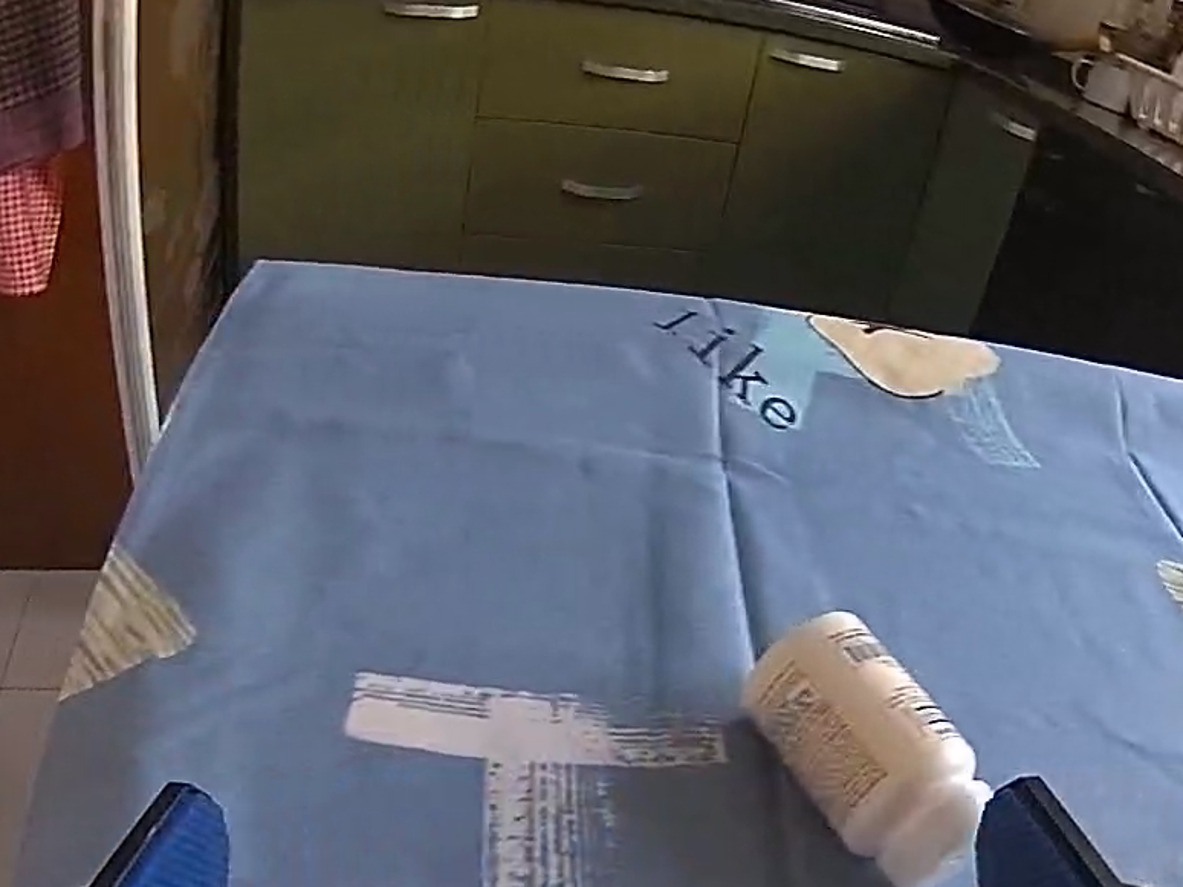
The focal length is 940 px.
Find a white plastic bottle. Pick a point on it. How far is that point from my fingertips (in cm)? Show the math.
Where the fingertips would meet: at (587, 784), depth ≈ 13.1 cm
White plastic bottle: at (849, 722), depth ≈ 25.6 cm
Forward = object depth - fingertip depth = 25.6 - 13.1 = 12.5 cm
Right of the fingertips ≈ 7.4 cm
Down from the fingertips ≈ 1.7 cm
Total distance = sqrt(forward^2 + right^2 + down^2) = sqrt(12.5^2 + 7.4^2 + 1.7^2) = 14.6 cm
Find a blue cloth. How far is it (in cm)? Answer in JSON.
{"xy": [459, 480], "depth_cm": 37.4}
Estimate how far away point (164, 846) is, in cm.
9.4
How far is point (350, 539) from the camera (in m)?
0.341
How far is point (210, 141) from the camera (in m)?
1.291
